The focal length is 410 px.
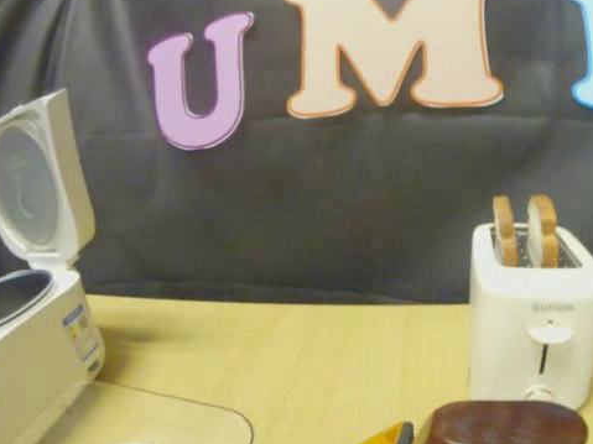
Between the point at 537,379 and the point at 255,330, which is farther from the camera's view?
the point at 255,330

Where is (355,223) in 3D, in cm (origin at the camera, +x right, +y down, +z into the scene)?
(10.5, 0.3, 69.4)

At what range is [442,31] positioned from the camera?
55.8 centimetres

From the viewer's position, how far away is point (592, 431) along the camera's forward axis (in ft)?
0.776

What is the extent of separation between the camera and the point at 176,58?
740 mm

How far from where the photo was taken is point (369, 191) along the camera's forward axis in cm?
66.8

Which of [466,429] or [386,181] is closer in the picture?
[466,429]

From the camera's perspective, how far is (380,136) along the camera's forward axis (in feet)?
2.093

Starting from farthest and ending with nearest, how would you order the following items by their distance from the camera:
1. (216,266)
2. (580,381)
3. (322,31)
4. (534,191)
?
(216,266) > (322,31) > (534,191) > (580,381)

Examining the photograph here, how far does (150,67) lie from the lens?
759 millimetres

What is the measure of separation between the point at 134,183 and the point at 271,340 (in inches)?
20.77

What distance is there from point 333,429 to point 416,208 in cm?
43.5

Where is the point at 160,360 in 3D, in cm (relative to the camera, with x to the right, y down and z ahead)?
(-21.5, 21.3, 52.8)

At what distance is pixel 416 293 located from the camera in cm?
68.0

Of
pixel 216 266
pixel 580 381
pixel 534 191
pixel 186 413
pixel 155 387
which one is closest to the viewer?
pixel 580 381

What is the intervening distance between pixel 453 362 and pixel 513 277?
7.34 inches

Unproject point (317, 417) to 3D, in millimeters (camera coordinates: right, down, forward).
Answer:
(8, 224, 364)

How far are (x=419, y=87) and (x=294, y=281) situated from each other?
1.523 feet

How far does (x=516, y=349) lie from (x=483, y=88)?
47.9 centimetres

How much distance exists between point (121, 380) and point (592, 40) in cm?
92.8

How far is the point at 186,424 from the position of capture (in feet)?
1.239

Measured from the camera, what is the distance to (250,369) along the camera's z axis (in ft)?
1.568

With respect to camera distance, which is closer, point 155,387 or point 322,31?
point 155,387
